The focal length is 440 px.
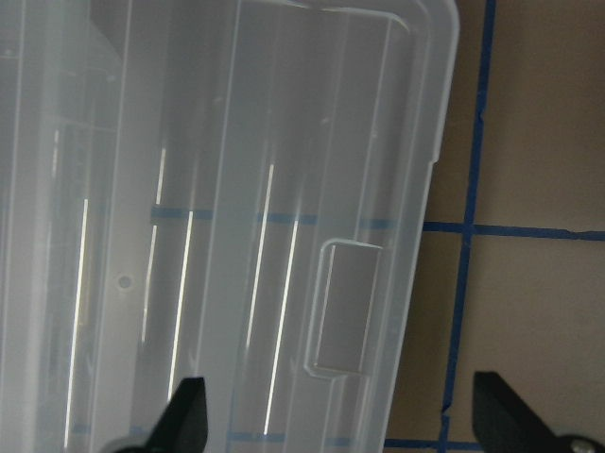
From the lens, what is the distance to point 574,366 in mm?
465

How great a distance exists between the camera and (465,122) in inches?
17.07

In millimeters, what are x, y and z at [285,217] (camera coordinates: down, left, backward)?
(-9, 18, -437)

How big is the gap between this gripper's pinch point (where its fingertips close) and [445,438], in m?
0.385

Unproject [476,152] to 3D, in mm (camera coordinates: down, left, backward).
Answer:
(-74, -171, -437)

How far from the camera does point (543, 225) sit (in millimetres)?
447

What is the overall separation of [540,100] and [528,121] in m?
0.022

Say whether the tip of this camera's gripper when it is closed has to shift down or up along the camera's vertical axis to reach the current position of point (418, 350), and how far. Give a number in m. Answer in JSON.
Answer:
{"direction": "down", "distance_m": 0.073}

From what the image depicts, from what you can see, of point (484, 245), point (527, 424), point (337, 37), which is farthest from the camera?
point (484, 245)

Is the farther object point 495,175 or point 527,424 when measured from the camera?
point 495,175

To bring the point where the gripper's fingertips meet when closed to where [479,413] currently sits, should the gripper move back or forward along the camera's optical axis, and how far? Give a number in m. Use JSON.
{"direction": "back", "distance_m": 0.019}

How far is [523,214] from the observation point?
44.6 cm

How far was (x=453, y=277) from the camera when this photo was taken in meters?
0.453

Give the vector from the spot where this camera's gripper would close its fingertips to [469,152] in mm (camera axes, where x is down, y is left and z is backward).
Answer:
(-132, -152, -277)

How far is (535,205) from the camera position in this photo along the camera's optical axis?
17.50 inches

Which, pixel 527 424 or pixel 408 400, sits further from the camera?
pixel 408 400

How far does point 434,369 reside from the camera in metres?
0.466

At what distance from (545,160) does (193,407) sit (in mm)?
430

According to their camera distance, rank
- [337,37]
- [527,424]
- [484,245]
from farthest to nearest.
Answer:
[484,245]
[337,37]
[527,424]

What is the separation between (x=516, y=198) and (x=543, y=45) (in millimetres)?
150

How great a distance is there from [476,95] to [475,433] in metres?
0.365

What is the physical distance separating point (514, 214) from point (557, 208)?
0.044 meters

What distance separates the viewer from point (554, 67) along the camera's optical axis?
42.7 centimetres

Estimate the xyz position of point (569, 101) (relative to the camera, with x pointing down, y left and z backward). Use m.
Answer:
(-0.124, -0.261, -0.431)

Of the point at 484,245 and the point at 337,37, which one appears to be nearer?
the point at 337,37

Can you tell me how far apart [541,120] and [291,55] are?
10.00 inches

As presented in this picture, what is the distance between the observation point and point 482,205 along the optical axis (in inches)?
17.49
